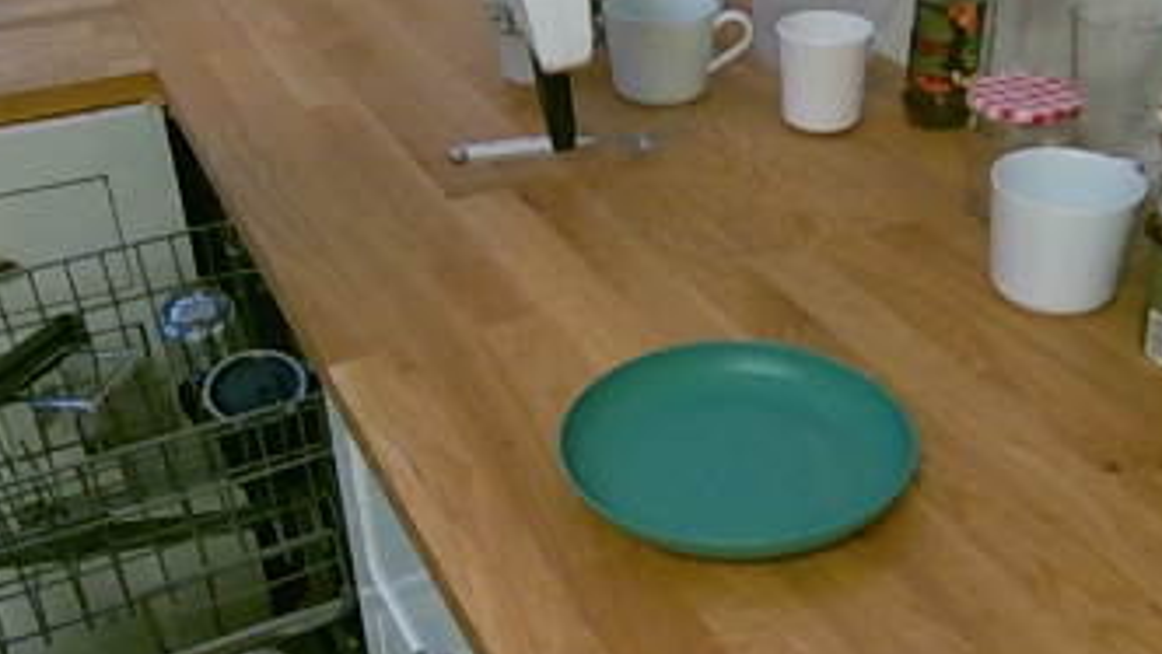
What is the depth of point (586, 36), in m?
0.939
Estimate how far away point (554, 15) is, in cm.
92.7
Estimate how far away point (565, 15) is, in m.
0.928
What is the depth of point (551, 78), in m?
1.033
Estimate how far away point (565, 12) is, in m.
0.927
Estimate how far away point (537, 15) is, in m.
0.924
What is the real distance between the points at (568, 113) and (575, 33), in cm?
12.8
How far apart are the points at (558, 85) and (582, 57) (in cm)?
9.5
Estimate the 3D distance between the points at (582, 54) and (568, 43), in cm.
1.3
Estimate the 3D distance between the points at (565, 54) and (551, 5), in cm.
3.5
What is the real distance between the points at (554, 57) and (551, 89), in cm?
10.0
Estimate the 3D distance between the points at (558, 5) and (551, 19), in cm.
1.1
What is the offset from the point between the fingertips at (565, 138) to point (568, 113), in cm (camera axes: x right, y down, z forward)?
0.5, -1.4, -2.7
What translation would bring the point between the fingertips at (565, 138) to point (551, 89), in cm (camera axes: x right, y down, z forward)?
-0.6, -2.9, -4.6
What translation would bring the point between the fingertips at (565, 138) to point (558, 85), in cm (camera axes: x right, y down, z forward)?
-0.1, -3.2, -4.7
